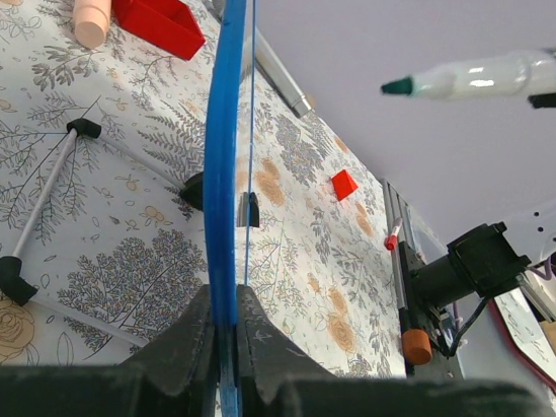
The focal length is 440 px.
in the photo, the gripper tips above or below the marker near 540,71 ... Below.
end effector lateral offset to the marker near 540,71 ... Right 7.1 cm.
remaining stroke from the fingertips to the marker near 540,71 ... 0.9 cm.
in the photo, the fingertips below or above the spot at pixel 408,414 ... Above.
